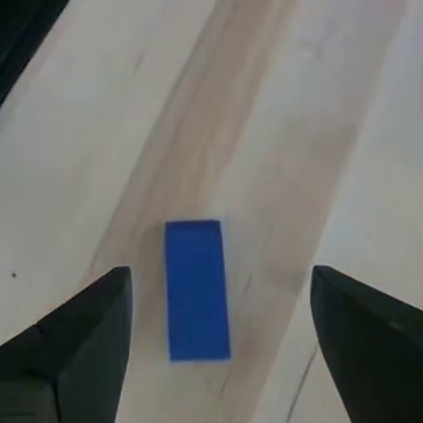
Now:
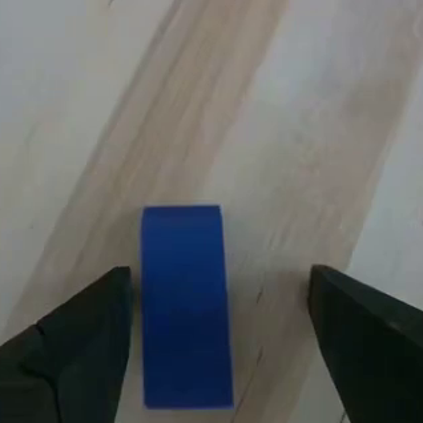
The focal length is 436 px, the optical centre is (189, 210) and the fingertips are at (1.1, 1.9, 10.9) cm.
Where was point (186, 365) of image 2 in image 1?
[198, 330]
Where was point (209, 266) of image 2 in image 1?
[212, 264]
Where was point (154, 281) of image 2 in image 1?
[176, 272]
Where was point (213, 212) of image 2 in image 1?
[214, 225]
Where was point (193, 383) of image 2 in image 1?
[203, 343]
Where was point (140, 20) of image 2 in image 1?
[159, 83]
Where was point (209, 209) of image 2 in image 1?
[211, 223]
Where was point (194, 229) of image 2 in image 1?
[201, 237]
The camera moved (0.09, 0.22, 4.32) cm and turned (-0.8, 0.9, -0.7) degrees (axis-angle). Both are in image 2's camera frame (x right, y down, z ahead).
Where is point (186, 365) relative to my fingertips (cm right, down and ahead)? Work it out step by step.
In image 1: (198, 330)
Lens distortion: small
With the camera's turn undone = (198, 330) rotated by (0.8, -0.9, 0.7) degrees = (190, 324)
Parallax in y = 324 - 365 = -41 px
Pixels from centre = 324 - 210 = 114 px
Depth = (focal length * move down - pixels from centre * move ahead) / parallax = (436 * 0.22 - 114 * 4.32) / (-41) = (95.92 - 492.48) / (-41) = -396.56 / (-41) = 9.7 cm
Right of the camera = (x - centre x) * depth / focal length = (186 - 189) * 9.7 / 436 = -0.1 cm
Down from the camera = (y - centre y) * depth / focal length = (365 - 210) * 9.7 / 436 = 3.4 cm
Offset = (right, down, depth) - fingertips = (-0.1, 3.4, 9.7) - (1.1, 1.9, 10.9) = (-1.2, 1.5, -1.2) cm
Between the fingers? maybe
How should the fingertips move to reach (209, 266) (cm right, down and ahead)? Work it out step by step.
In image 1: (212, 264)
Lens distortion: small
With the camera's turn undone = (212, 264) rotated by (0.8, -0.9, 0.7) degrees = (204, 258)
Parallax in y = 258 - 266 = -8 px, too small to triangulate
Depth by eye ~ 9.8 cm
Right of the camera = (x - centre x) * depth / focal length = (209 - 189) * 9.8 / 436 = 0.4 cm
Down from the camera = (y - centre y) * depth / focal length = (266 - 210) * 9.8 / 436 = 1.3 cm
Offset = (right, down, depth) - fingertips = (0.4, 1.3, 9.8) - (1.1, 1.9, 10.9) = (-0.7, -0.6, -1.1) cm
Between the fingers? yes
